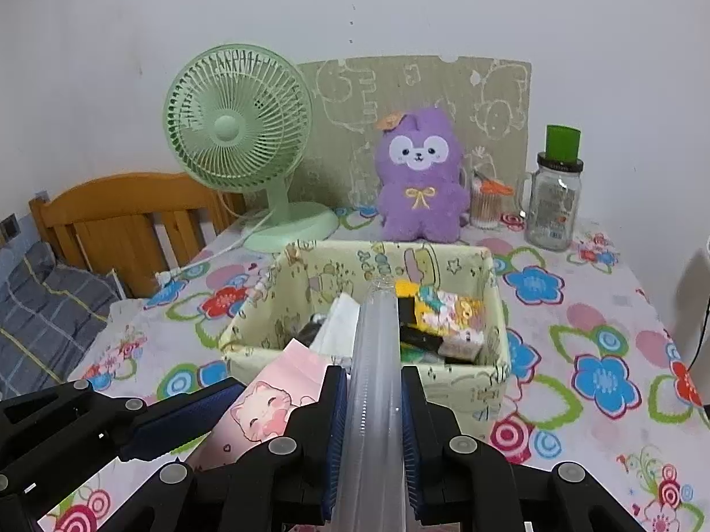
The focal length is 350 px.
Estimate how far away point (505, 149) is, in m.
0.552
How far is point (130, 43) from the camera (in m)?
0.516
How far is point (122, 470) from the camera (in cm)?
23.2
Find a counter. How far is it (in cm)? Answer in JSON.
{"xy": [591, 428], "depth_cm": 24.5}
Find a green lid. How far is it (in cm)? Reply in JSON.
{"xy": [563, 144], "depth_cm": 40.9}
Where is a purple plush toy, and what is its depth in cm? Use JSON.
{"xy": [418, 176], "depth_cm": 49.8}
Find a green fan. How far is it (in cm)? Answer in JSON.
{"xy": [237, 124], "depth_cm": 38.8}
